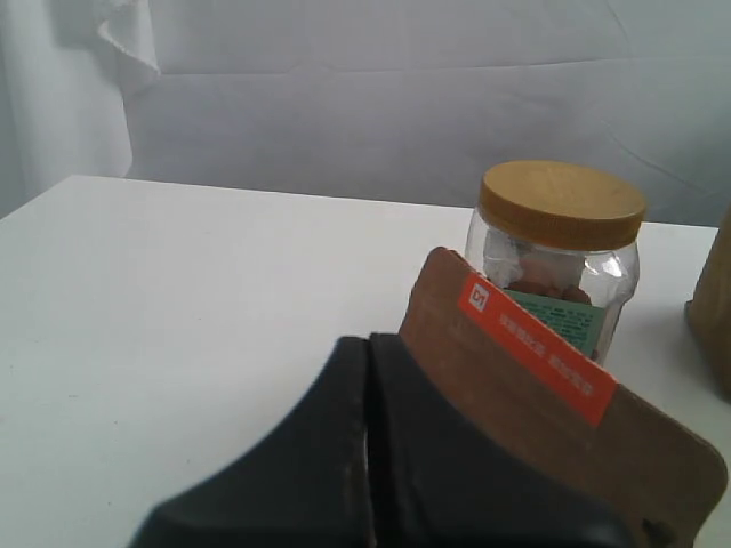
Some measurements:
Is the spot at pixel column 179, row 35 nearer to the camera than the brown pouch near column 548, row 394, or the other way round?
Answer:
The brown pouch near column 548, row 394
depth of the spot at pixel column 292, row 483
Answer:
6.3 cm
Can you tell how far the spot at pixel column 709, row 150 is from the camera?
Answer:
76.6 cm
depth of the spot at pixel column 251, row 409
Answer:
37.3 cm
